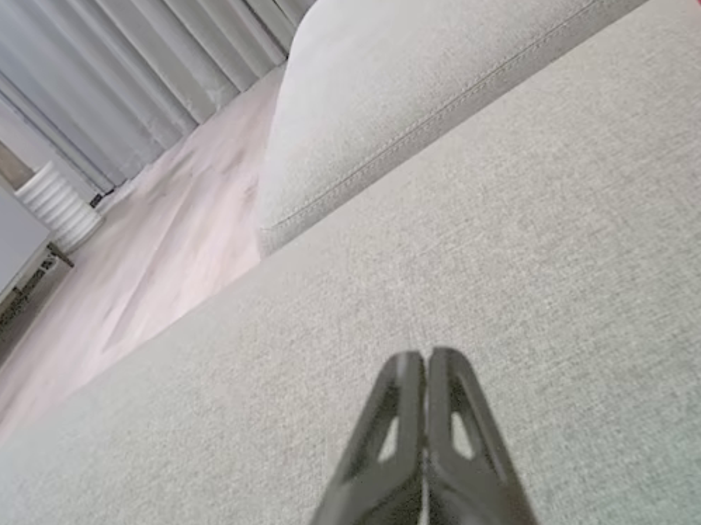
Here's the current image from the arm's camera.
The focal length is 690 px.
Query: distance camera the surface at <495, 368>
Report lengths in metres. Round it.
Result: 0.22
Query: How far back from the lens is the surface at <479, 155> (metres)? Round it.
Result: 0.36
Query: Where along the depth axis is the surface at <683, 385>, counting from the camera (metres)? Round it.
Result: 0.17
